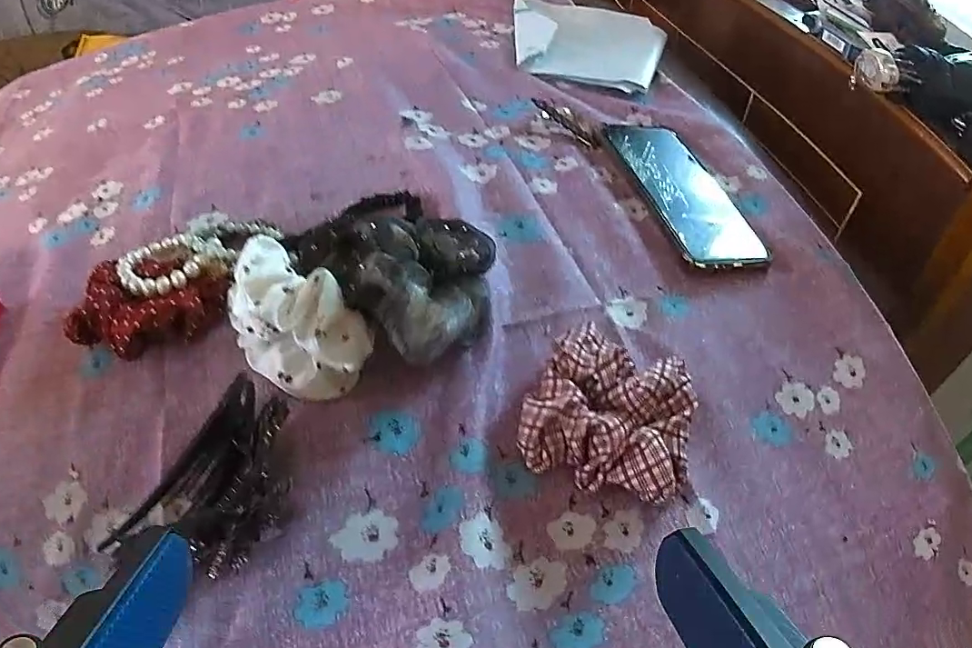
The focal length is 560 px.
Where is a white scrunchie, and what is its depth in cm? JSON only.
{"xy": [301, 338], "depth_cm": 23.1}
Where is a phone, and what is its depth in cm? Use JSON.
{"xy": [685, 194], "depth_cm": 35.1}
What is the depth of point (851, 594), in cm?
20.0
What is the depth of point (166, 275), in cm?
29.0
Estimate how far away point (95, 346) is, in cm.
28.9
